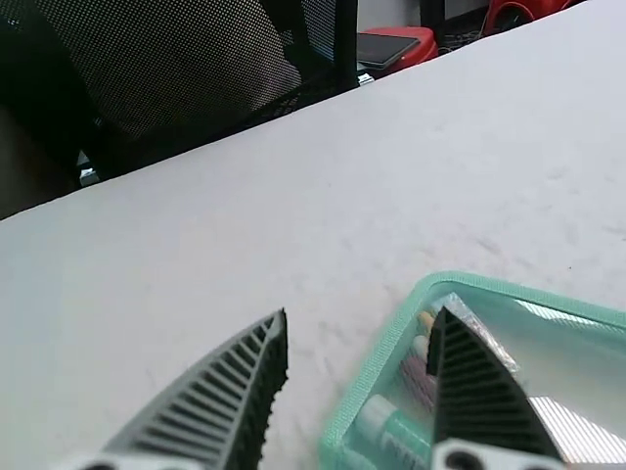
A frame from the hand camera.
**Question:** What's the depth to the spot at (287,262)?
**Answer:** about 303 millimeters

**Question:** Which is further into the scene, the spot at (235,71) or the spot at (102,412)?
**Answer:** the spot at (235,71)

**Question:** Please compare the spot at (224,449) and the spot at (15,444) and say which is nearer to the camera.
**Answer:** the spot at (224,449)

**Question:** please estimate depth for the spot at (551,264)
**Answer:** about 244 millimeters

